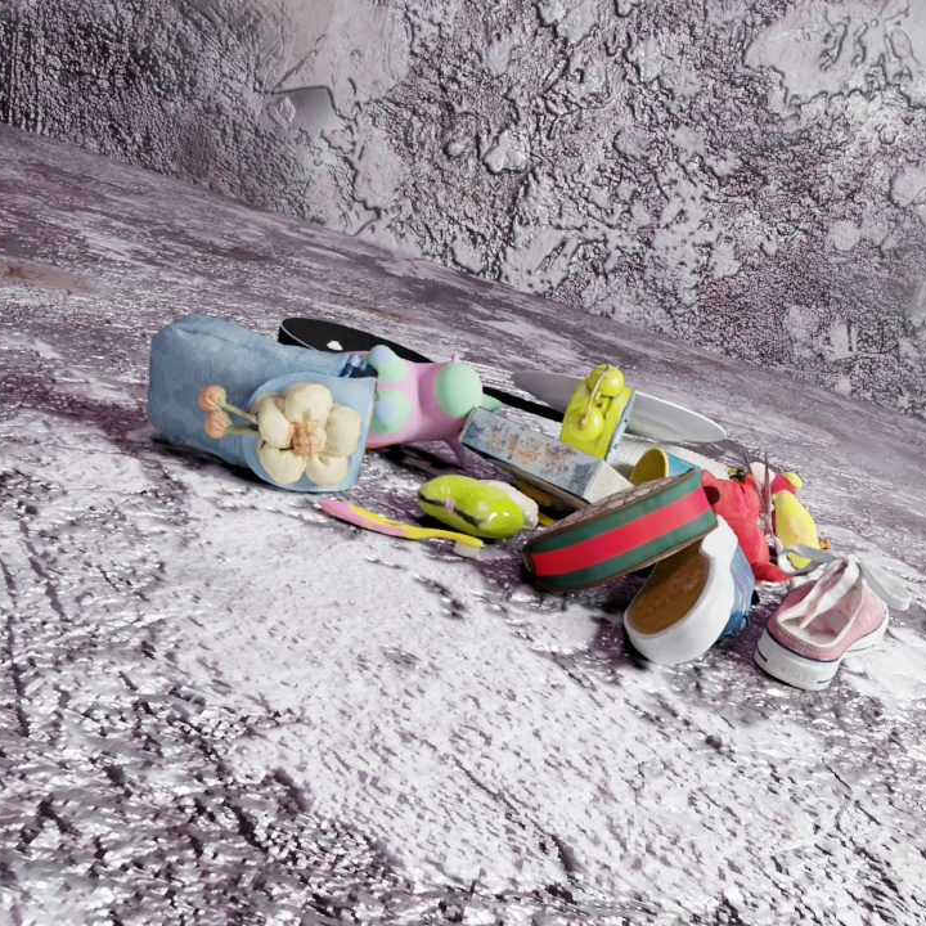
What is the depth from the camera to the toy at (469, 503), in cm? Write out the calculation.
Opposite edges: (416, 496), (537, 518)
Physical size across the line of sight ≈ 10.6 cm
Size in the image = sqrt((537 - 416)^2 + (518 - 496)^2) = 123 px
Focal length ≈ 1180 px
Depth = focal length * physical size / size in the image = 1180 * 10.6 / 123 = 101.7 cm
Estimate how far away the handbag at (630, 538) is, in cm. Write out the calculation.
Opposite edges: (526, 573), (707, 496)
Physical size across the line of sight ≈ 15.9 cm
Size in the image = sqrt((707 - 526)^2 + (573 - 496)^2) = 197 px
Depth = focal length * physical size / size in the image = 1180 * 15.9 / 197 = 95.2 cm
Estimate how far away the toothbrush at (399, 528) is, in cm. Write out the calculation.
Opposite edges: (315, 504), (479, 550)
Physical size across the line of sight ≈ 13.6 cm
Size in the image = sqrt((479 - 315)^2 + (550 - 504)^2) = 170 px
Depth = focal length * physical size / size in the image = 1180 * 13.6 / 170 = 94.4 cm
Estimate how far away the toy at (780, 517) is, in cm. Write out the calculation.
Opposite edges: (761, 462), (801, 573)
Physical size across the line of sight ≈ 12.4 cm
Size in the image = sqrt((801 - 761)^2 + (573 - 462)^2) = 118 px
Depth = focal length * physical size / size in the image = 1180 * 12.4 / 118 = 124.0 cm
